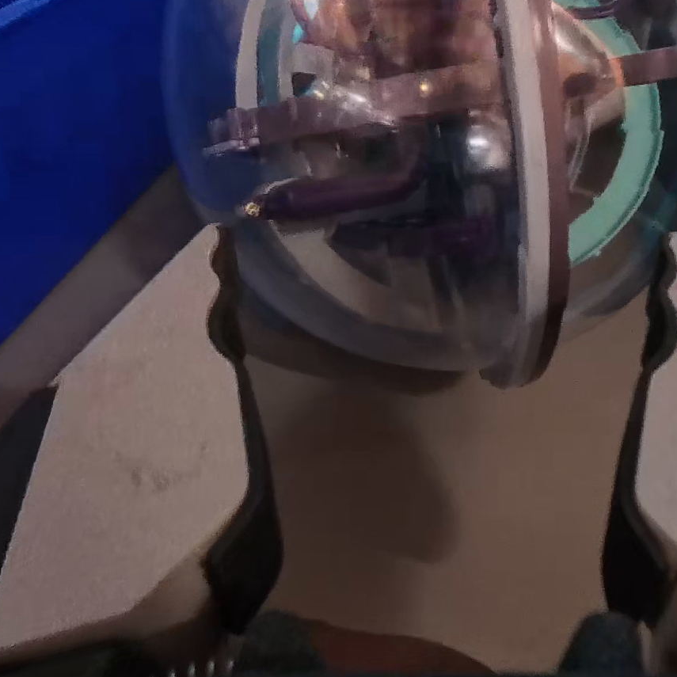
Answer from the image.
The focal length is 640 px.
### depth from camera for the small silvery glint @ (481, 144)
About 11 centimeters

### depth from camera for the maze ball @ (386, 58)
About 11 centimeters

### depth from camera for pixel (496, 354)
About 13 centimeters

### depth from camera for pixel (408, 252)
About 12 centimeters

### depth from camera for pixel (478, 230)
About 11 centimeters

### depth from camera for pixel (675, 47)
About 11 centimeters

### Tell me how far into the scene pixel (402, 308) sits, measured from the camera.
About 13 centimeters

